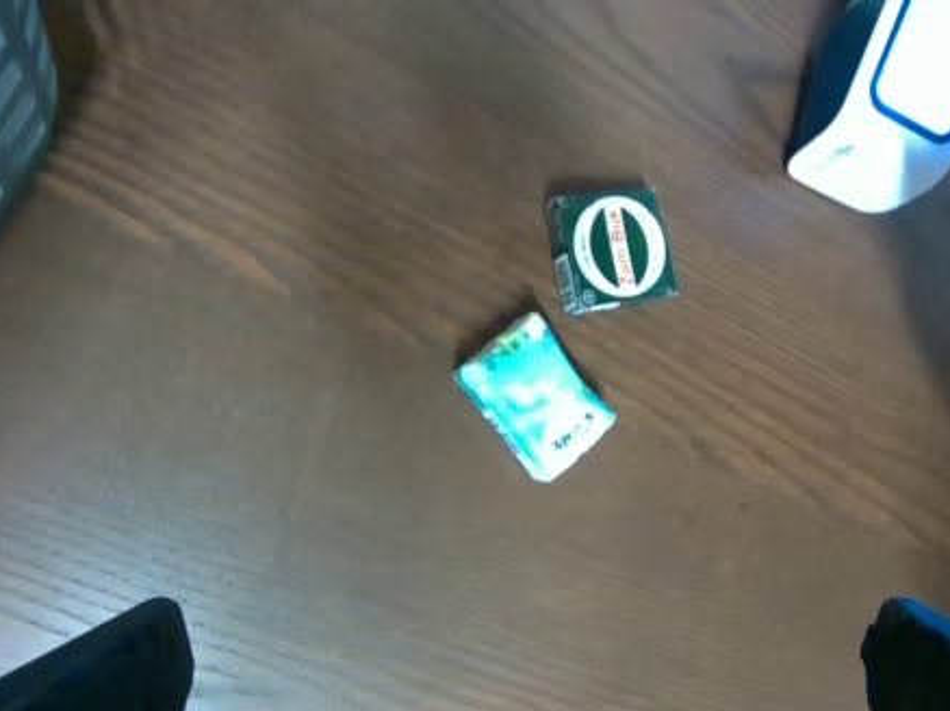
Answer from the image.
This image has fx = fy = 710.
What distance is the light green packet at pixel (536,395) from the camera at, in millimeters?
The camera is 361 mm from the light green packet at pixel (536,395).

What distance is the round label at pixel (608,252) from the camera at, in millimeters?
The camera is 390 mm from the round label at pixel (608,252).

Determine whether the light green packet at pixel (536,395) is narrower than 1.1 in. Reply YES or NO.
NO.

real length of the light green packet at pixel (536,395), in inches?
I'd put the light green packet at pixel (536,395) at 3 in.

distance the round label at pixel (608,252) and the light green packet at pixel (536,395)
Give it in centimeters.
The distance is about 9 cm.

